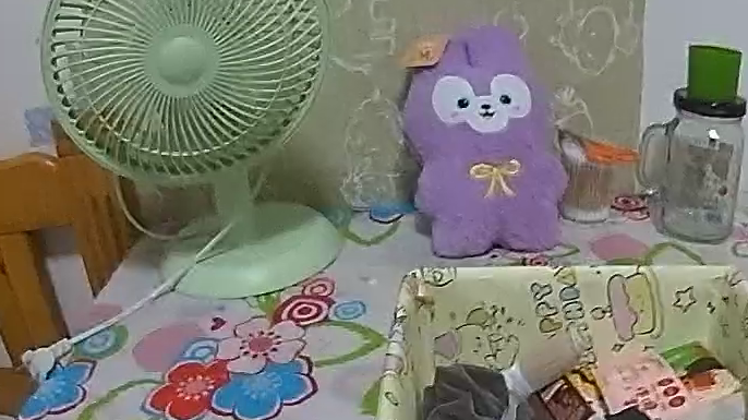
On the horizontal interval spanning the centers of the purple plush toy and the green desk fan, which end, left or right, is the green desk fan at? left
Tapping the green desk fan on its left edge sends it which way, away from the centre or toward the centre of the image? toward the centre
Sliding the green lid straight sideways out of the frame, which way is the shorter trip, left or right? right
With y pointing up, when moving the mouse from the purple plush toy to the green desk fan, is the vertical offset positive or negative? positive
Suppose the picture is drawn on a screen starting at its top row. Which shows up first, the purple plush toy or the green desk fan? the green desk fan
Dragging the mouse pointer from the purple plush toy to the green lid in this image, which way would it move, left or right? right
